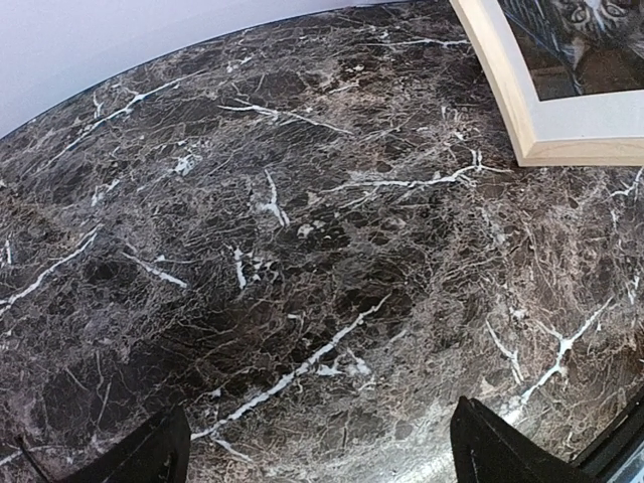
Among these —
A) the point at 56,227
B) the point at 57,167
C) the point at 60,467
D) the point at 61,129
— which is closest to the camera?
the point at 60,467

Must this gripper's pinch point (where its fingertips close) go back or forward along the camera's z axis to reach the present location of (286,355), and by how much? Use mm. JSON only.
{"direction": "forward", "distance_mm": 187}

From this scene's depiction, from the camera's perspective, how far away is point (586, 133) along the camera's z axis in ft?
0.896

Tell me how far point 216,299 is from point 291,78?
0.295 meters

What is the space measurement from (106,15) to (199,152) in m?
0.292

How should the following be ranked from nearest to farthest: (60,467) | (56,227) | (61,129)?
(60,467)
(56,227)
(61,129)

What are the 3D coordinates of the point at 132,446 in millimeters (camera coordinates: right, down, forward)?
(-44, 49, 65)

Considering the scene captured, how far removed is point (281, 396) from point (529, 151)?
1.228ft

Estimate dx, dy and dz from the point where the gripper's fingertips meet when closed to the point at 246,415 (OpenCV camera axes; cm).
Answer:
(-5.8, 8.9, 16.6)

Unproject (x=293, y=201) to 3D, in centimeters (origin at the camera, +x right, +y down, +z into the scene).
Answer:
(-2.0, -4.0, 33.9)

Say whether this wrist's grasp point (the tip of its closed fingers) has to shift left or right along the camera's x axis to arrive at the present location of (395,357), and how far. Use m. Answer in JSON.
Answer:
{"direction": "right", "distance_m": 0.068}

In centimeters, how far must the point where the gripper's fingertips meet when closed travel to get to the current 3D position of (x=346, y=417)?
18.9

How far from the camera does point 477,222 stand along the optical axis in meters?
0.329

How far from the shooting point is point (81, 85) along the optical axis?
44.1cm

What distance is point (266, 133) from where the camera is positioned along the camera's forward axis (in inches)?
14.84

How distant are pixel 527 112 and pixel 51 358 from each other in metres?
0.573

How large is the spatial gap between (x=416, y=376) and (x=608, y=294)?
0.259 metres

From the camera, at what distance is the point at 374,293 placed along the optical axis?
0.301 metres

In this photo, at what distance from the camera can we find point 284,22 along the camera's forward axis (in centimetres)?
48.0

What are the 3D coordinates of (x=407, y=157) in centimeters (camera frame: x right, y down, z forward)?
(10.3, -9.4, 36.2)

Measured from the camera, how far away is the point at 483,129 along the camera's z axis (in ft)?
1.258

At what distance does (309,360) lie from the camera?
0.278m

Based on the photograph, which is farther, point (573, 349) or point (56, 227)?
point (56, 227)

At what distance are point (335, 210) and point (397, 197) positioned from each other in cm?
6.6

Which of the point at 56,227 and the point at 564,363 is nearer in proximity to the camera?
the point at 564,363

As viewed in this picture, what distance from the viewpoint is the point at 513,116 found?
1.058ft
